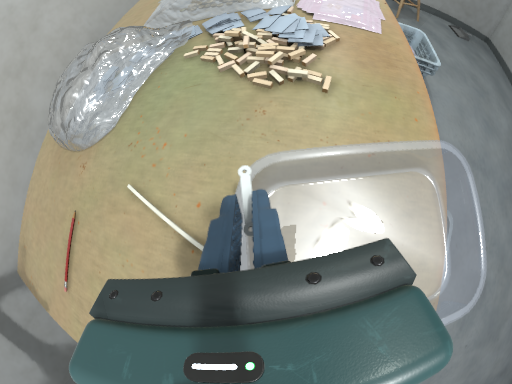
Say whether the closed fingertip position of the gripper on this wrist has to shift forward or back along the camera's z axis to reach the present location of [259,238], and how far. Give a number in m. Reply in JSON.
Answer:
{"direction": "back", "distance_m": 0.054}

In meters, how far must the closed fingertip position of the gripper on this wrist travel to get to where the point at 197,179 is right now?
0.155

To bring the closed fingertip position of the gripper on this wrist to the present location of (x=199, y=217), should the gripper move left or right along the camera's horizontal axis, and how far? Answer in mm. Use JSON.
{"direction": "left", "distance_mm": 68}

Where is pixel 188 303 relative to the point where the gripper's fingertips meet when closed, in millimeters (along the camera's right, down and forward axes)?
(-14, 25, -97)

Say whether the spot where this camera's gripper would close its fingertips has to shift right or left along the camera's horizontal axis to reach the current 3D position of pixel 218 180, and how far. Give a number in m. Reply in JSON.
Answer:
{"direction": "left", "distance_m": 0.044}

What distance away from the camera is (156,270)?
0.262m

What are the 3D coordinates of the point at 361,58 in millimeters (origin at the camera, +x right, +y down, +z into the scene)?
(194, -246, 301)

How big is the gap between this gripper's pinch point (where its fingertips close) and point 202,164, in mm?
162

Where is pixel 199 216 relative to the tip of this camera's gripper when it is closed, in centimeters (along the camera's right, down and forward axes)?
(-6.8, 2.4, 11.9)

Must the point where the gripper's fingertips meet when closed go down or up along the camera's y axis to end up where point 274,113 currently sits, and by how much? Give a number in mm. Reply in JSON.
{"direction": "up", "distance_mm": 124}

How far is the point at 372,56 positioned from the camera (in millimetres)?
299

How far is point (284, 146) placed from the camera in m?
0.278

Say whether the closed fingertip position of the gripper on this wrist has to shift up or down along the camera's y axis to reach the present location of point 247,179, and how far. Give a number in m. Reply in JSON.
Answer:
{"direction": "up", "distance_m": 0.019}

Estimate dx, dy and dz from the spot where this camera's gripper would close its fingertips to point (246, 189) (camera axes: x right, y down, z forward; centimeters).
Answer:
(-0.1, -1.1, 1.2)

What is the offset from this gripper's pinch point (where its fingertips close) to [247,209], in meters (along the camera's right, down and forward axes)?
(0.000, 0.004, 0.005)

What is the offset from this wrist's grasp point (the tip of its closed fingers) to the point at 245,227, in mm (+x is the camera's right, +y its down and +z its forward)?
(-1, 17, -1)

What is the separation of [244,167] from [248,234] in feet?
0.186

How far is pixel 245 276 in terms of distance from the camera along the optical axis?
6.2 centimetres
